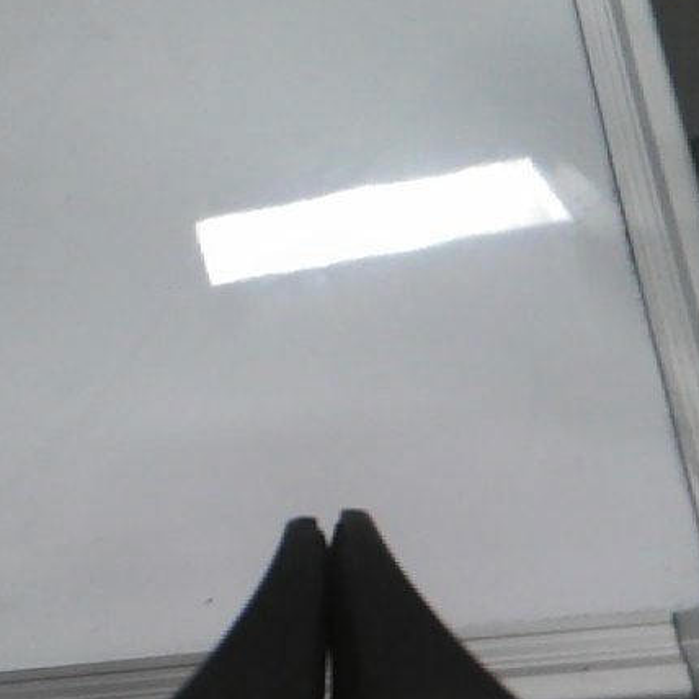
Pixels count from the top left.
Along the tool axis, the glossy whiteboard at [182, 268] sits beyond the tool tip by 12.6 cm.
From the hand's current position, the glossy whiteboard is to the left.
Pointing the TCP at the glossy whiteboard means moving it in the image up.
